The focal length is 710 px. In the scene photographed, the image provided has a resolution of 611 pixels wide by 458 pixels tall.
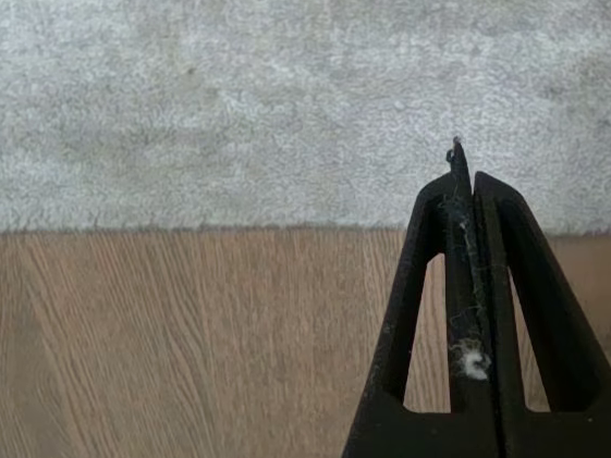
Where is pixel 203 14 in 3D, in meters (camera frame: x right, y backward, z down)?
(-0.061, -0.452, -0.133)

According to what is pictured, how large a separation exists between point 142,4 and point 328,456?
37.4 cm

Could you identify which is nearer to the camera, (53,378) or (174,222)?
(174,222)

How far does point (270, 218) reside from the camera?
502 millimetres

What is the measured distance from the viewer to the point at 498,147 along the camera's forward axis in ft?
1.464

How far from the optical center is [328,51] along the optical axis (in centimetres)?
45.0

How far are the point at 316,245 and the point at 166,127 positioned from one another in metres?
0.130

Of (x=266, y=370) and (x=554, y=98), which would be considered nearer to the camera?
(x=554, y=98)

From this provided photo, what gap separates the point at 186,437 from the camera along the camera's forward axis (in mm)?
607

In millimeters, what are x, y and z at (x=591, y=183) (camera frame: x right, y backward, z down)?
(186, -440, -30)

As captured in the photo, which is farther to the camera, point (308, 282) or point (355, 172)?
point (308, 282)

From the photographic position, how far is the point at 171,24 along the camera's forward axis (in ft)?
1.502

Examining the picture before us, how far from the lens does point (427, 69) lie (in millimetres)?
443

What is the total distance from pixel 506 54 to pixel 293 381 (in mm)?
299

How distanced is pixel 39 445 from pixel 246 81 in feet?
1.226

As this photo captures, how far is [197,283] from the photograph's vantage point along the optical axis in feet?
1.780

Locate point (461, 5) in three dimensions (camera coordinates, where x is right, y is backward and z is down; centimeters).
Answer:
(9.5, -42.5, -13.7)

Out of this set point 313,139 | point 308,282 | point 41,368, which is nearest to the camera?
point 313,139

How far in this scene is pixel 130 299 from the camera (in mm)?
558

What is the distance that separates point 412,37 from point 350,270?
6.85 inches

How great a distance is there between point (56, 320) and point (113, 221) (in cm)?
10.9

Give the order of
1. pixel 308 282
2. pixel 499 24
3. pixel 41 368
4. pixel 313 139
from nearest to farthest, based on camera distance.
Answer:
pixel 499 24 < pixel 313 139 < pixel 308 282 < pixel 41 368

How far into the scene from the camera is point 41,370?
0.599 m
